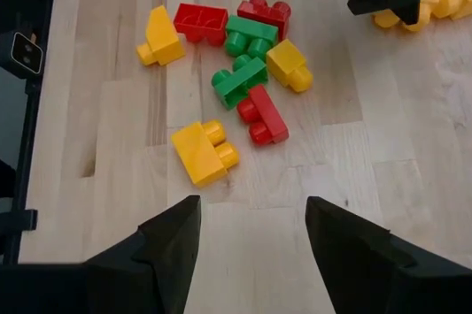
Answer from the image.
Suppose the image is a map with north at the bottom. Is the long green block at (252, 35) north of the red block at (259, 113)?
no
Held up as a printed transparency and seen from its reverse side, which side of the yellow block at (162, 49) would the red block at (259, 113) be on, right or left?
left
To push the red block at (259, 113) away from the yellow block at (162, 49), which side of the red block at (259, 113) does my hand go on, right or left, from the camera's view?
left
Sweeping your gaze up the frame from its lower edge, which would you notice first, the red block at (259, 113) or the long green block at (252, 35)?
the red block
